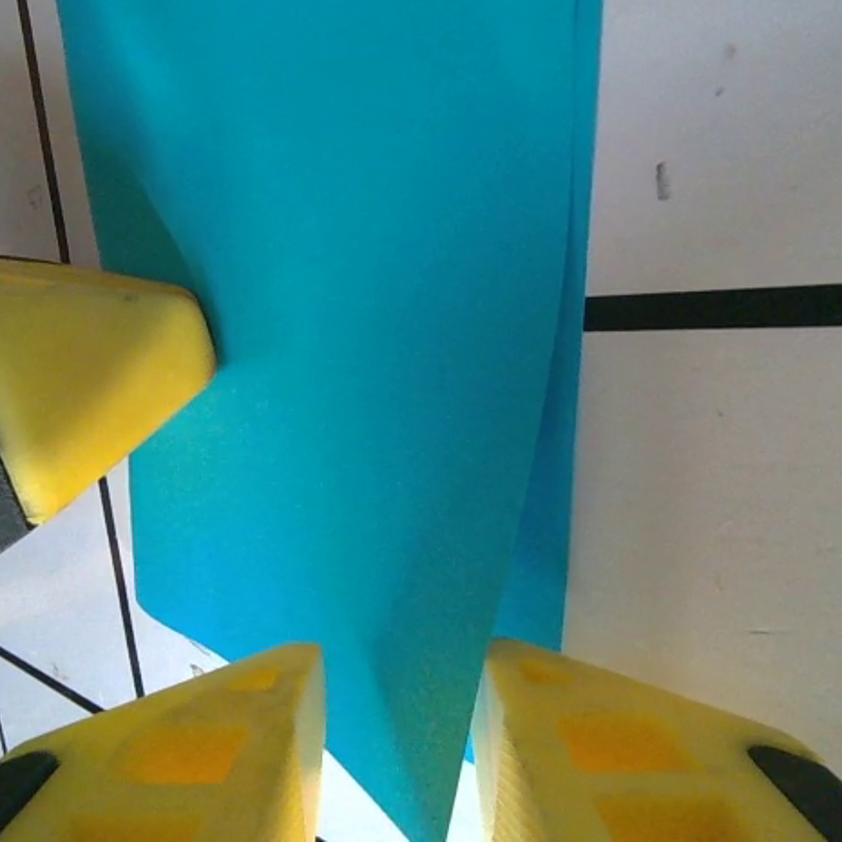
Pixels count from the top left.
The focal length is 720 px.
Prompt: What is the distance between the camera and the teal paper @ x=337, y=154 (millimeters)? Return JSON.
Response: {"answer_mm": 99}

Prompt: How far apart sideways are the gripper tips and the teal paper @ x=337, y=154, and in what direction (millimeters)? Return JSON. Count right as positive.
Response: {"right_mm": -8}

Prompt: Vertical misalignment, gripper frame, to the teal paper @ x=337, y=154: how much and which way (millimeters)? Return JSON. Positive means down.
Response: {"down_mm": -60}

